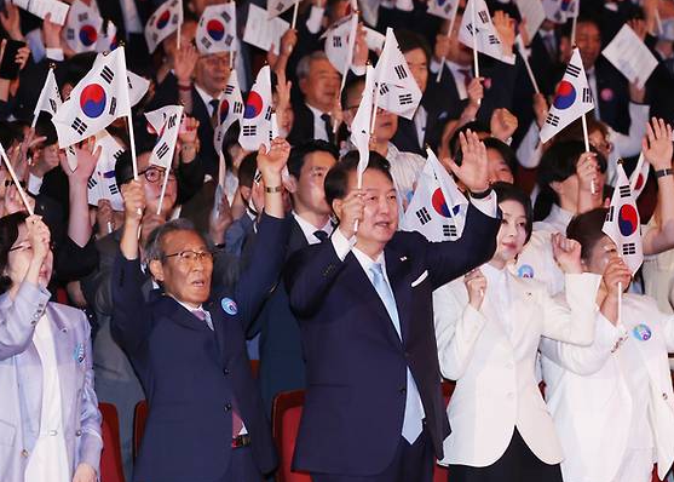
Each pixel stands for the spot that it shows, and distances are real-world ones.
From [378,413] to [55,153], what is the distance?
10.3 feet

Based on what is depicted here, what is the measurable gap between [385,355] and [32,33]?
717 cm

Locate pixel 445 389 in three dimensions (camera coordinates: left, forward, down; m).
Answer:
(-0.39, 10.44, 0.54)

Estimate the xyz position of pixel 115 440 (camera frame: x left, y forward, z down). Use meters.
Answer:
(0.75, 9.80, 0.68)

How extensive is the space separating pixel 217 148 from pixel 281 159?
4.05m

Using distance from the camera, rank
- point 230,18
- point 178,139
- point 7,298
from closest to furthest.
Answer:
point 7,298, point 178,139, point 230,18

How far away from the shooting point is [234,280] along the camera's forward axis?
10.1 m

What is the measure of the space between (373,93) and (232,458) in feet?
8.30

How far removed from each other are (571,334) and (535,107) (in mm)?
5412

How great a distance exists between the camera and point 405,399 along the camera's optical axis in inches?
365

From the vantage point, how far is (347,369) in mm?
9266

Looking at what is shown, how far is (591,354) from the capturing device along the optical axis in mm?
9932

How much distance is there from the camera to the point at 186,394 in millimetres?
9122

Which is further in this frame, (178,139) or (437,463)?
(178,139)

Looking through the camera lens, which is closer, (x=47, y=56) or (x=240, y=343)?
(x=240, y=343)

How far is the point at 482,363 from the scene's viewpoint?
31.9ft

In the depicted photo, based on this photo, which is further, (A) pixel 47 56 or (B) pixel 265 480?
(A) pixel 47 56

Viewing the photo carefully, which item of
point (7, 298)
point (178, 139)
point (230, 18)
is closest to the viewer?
point (7, 298)

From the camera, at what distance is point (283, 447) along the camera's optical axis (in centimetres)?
983

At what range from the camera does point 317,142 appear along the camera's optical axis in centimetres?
1105

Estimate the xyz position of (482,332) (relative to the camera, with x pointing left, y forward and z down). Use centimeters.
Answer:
(-49, 979, 31)

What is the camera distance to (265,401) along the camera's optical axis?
10.5m

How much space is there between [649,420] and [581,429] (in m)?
0.36
